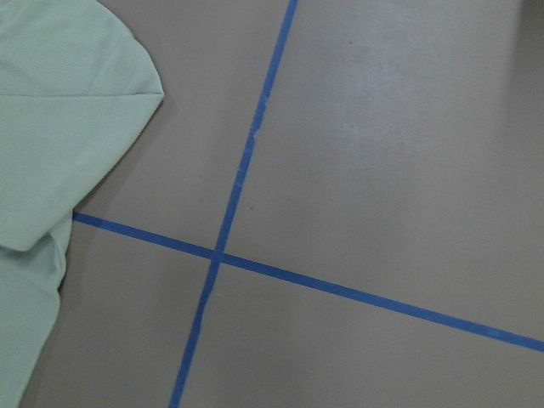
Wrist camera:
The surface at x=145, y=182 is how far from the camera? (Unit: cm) 42.3 cm
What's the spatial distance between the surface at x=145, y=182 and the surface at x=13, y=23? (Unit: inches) 10.2 in
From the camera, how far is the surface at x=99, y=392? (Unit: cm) 38.9 cm
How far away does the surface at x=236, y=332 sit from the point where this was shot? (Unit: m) 0.392 m
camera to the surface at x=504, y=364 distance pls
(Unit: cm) 37.7 cm
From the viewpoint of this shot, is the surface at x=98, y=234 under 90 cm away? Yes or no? yes
